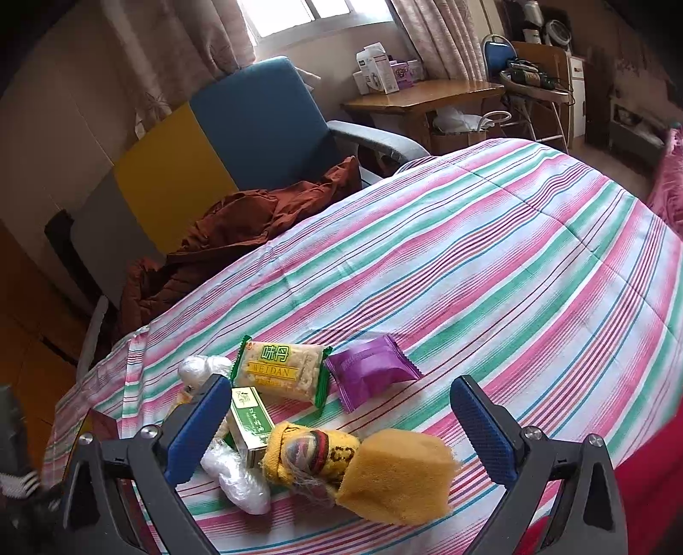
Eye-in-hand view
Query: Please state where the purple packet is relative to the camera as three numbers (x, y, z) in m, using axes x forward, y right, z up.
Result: (0.200, 0.019, -0.056)
